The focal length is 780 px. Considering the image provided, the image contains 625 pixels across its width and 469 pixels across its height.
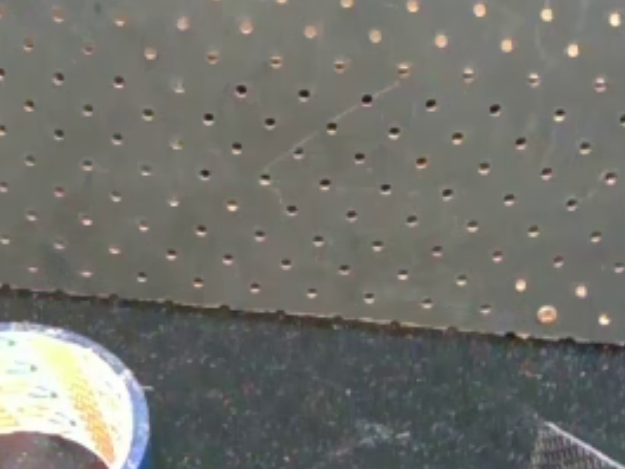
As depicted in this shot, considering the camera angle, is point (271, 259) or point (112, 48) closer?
point (112, 48)

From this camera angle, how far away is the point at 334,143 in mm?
326

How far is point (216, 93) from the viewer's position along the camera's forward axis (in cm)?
31.6

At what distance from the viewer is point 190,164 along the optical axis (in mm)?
328

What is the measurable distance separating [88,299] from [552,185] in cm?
20.8

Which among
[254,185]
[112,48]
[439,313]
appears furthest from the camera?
[439,313]

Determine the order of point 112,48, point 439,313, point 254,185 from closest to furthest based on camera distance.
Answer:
point 112,48 → point 254,185 → point 439,313

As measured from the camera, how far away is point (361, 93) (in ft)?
1.042

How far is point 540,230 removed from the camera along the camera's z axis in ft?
1.130

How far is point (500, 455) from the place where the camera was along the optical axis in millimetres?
308

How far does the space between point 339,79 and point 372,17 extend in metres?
0.027

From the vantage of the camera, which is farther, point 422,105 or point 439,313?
point 439,313

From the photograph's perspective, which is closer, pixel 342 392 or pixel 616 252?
pixel 342 392

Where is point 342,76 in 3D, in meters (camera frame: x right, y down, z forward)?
(0.011, -0.063, 0.315)

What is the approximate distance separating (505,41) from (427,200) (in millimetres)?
70

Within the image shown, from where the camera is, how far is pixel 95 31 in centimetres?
30.3

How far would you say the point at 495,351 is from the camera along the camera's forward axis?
1.174 feet

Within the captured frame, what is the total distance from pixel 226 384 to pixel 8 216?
4.89 inches

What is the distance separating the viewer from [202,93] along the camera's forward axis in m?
0.315

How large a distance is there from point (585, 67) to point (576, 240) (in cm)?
7.3

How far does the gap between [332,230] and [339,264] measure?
16 millimetres

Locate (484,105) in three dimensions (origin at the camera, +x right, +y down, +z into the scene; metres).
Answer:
(0.066, -0.052, 0.321)

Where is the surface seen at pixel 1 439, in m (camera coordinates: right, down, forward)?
(-0.116, 0.077, 0.278)
